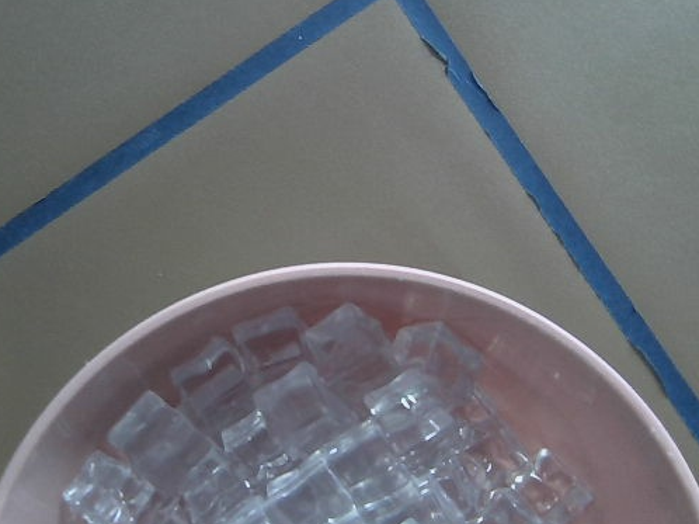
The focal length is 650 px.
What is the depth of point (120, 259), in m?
0.269
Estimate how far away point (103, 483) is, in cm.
21.1
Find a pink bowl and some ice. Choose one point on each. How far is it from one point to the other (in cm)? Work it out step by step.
Pink bowl: at (557, 394), depth: about 20.2 cm
Ice: at (105, 493), depth: about 21.1 cm
Gap in the image plane: about 14.8 cm
Depth gap = 21.1 - 20.2 = 0.9 cm
Straight-line distance = sqrt(gap in the image plane^2 + depth gap^2) = sqrt(14.8^2 + 0.9^2) = 14.8 cm
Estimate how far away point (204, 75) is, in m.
0.269
